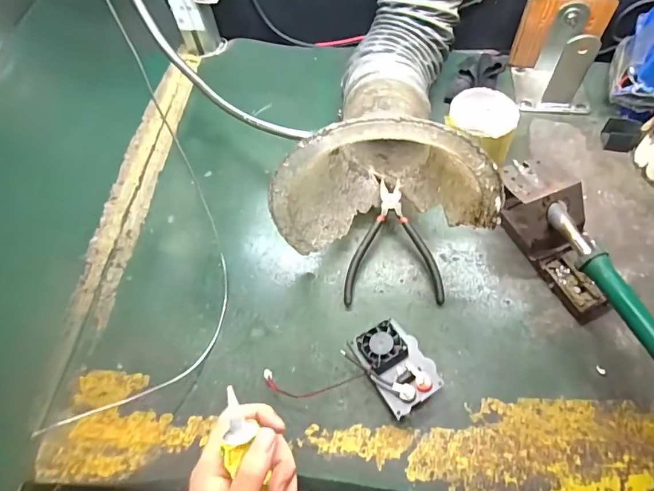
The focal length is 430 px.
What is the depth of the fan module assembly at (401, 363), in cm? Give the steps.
Edge pixels: (370, 328), (424, 401)
Real span ~ 9.0 cm
Span in pixels = sqrt((424 - 370)**2 + (401 - 328)**2) = 91 px
Distance = focal length * real span / span in pixels = 430 * 9.0 / 91 = 42.5 cm
